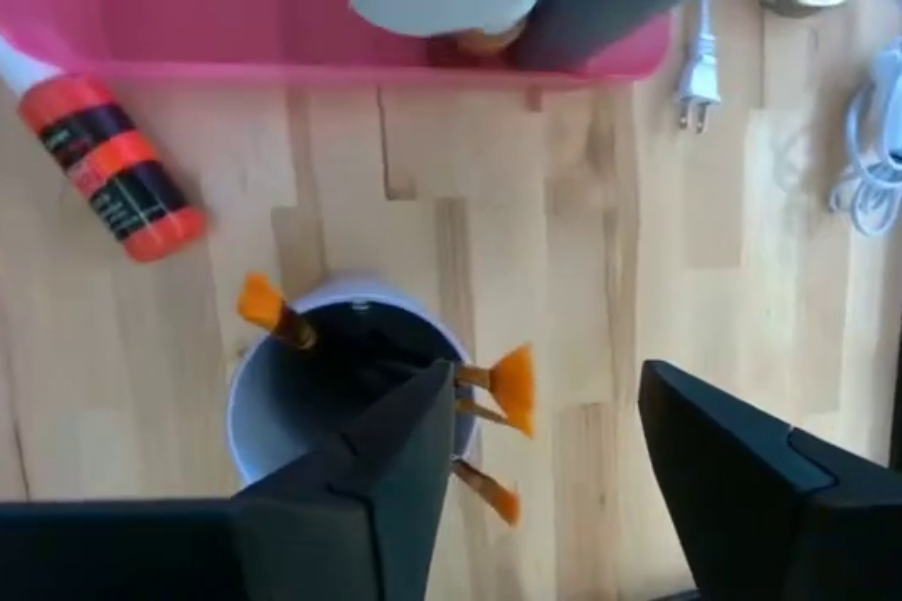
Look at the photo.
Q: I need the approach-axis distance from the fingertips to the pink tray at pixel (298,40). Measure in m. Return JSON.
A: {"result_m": 0.192}
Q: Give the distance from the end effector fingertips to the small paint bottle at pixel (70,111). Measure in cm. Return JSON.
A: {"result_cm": 23.3}
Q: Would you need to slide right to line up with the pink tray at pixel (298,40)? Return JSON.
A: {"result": false}
